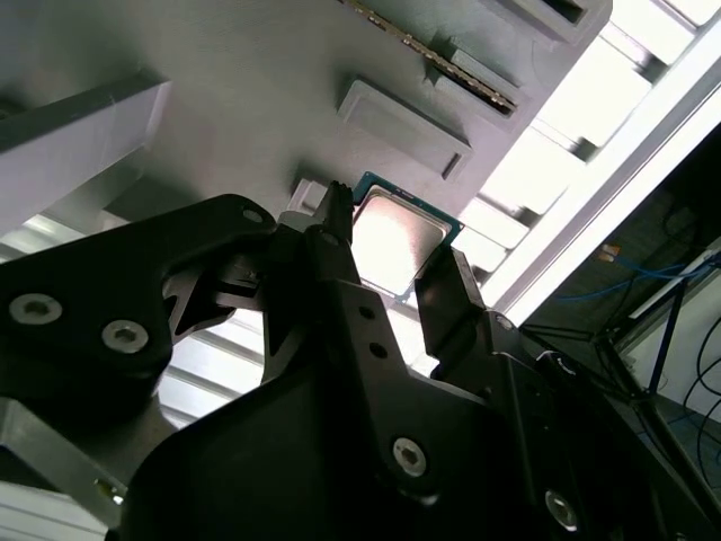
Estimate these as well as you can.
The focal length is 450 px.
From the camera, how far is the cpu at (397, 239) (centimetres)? Around 15.7 centimetres.
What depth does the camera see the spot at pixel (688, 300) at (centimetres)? Around 110.6 centimetres.
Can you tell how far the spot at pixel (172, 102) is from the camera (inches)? Around 7.6 inches.
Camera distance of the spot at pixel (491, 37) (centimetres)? Around 17.5 centimetres.
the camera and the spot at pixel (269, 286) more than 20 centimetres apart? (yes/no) No.
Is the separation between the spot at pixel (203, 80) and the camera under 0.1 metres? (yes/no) No.
